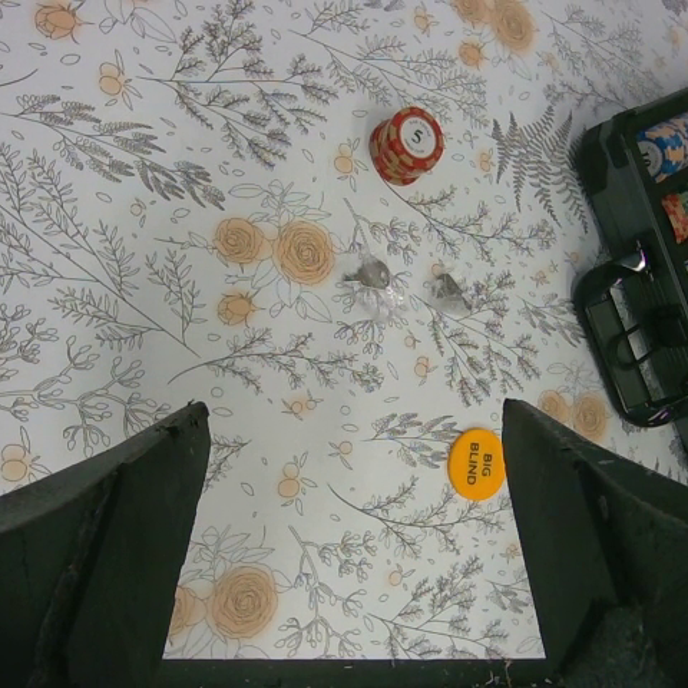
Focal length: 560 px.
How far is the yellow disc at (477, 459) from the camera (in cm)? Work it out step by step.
True size ≈ 4.7 cm
Edges: (477, 429), (477, 499)
Apparent size = 499 - 429 = 70 px
Distance from the camera = focal length * true size / apparent size = 560 * 4.7 / 70 = 37.6 cm
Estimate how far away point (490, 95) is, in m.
0.419
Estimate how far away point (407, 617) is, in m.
0.353
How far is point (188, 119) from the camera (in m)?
0.313
